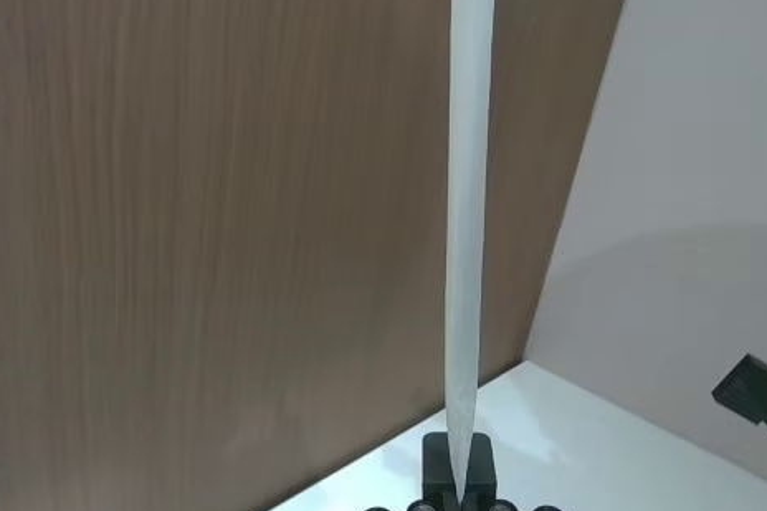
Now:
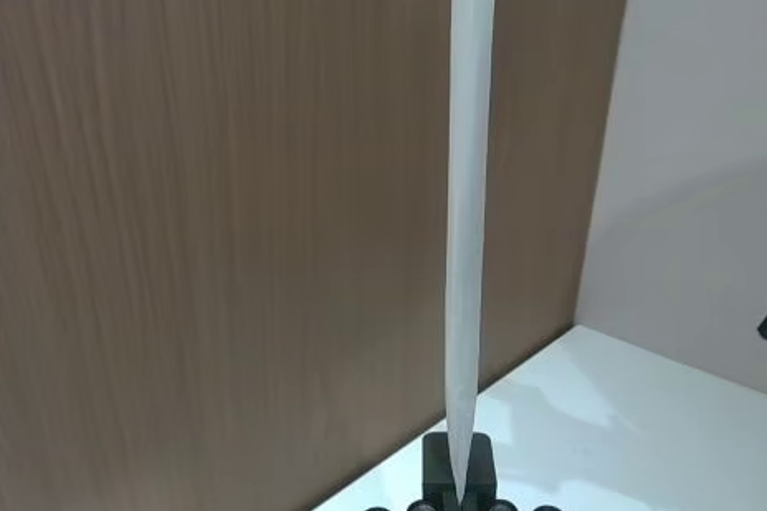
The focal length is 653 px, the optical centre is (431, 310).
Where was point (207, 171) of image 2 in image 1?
[207, 175]
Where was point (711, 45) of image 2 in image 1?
[684, 113]
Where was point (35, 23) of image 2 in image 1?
[67, 17]
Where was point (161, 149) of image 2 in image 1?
[166, 150]
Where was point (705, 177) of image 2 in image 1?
[664, 234]
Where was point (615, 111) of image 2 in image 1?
[589, 161]
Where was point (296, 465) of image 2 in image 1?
[248, 470]
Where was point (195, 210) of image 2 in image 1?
[190, 212]
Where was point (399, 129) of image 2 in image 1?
[390, 156]
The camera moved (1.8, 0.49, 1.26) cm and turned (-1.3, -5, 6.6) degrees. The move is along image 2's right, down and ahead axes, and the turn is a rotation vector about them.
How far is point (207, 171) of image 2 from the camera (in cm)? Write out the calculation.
In image 1: (207, 175)
Lens distortion: small
Without the rotation = (207, 175) rotated by (1.3, 5, -6.6) degrees = (254, 186)
Shift in x = 254 − 207 = 47 px
Pixels from centre = 254 − 431 = -177 px
Depth = (focal length × move right − pixels from centre × move ahead) / shift = (653 × 1.8 − (-177) × 1.26) / 47 = (1175.4 − (-223.02)) / 47 = 1398.42 / 47 = 29.8 cm
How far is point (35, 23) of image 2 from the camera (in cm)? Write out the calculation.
In image 1: (67, 17)
Lens distortion: small
Without the rotation = (67, 17) rotated by (1.3, 5, -6.6) degrees = (105, 52)
Shift in x = 105 − 35 = 70 px
Pixels from centre = 105 − 431 = -326 px
Depth = (focal length × move right − pixels from centre × move ahead) / shift = (653 × 1.8 − (-326) × 1.26) / 70 = (1175.4 − (-410.76)) / 70 = 1586.16 / 70 = 22.7 cm
